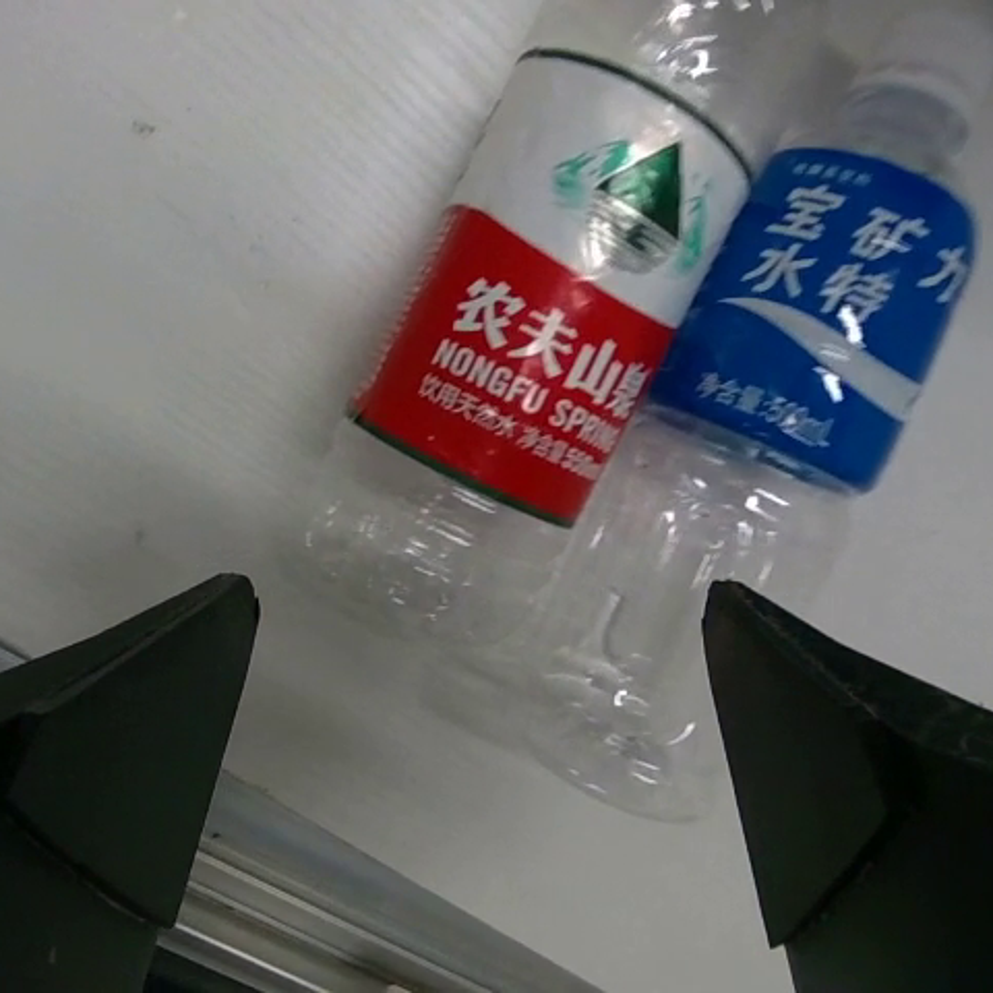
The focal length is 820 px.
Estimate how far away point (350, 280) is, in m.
0.218
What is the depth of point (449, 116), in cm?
21.4
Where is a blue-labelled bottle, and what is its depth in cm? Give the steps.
Pixel: (789, 387)
Opposite edges: (672, 350), (888, 460)
Size in the image = sqrt((888 - 672)**2 + (460 - 350)**2) = 242 px
Real size ~ 5.8 cm
Depth = focal length * real size / size in the image = 820 * 5.8 / 242 = 19.7 cm
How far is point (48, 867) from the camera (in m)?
0.085
